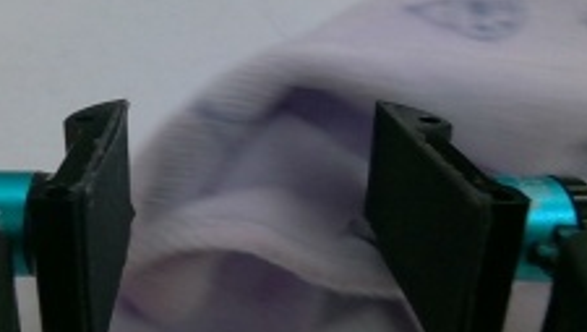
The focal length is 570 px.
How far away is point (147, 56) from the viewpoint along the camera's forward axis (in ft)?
0.65

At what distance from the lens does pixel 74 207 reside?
7.1 centimetres

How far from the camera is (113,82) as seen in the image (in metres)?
0.19

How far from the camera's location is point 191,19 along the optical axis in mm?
217

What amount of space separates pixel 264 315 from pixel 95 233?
0.242 feet

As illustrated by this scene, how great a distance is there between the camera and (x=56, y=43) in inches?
7.51

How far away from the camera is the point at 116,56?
0.640 feet

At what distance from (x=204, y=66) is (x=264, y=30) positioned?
3.5cm

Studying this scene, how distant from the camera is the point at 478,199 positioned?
0.08 meters

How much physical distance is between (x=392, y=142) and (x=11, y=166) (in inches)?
4.53

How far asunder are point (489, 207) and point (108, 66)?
14.9 cm

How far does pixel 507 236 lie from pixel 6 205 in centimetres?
6.7

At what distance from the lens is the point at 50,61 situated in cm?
18.5

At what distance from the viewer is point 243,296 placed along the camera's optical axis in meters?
0.14

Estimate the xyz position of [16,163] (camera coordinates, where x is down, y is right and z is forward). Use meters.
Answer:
(0.000, -0.083, 0.159)

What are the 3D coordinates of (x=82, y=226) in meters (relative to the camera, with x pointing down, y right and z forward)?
(0.008, -0.028, 0.072)

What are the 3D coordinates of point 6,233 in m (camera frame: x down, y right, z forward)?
(0.009, -0.038, 0.070)

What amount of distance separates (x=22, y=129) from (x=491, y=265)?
0.467 feet
